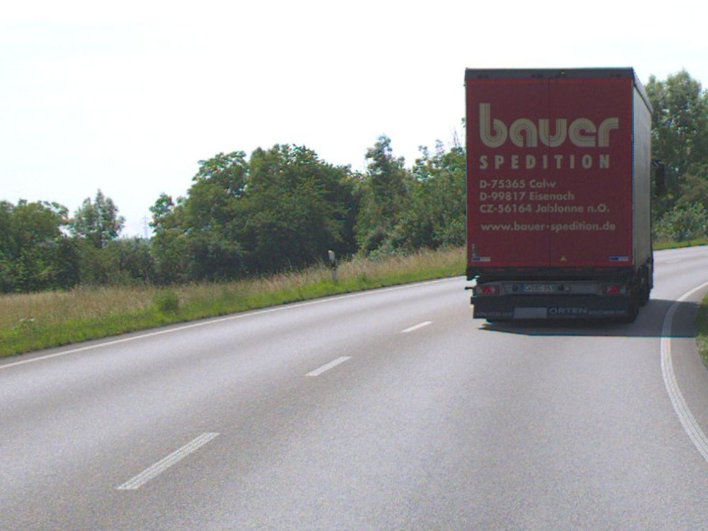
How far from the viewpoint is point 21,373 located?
28572 millimetres

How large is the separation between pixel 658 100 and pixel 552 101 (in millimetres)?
1625

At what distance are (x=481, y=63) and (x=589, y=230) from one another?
294cm

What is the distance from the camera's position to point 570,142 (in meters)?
40.4

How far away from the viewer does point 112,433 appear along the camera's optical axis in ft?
65.4

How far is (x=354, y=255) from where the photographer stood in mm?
65209

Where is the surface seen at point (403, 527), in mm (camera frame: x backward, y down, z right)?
(-13950, 1332, 254)

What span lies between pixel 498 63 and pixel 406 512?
26.3 m

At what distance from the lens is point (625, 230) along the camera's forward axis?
4032 cm

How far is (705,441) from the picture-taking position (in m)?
19.5

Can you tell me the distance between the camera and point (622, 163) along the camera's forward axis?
4029 centimetres

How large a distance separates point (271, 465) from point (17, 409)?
603 centimetres

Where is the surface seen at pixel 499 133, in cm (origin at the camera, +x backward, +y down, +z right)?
(-4052, -195, 216)

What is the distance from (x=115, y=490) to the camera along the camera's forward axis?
620 inches

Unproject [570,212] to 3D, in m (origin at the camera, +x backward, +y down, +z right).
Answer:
(-40.41, -0.78, 3.21)

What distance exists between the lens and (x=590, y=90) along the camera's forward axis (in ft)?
132
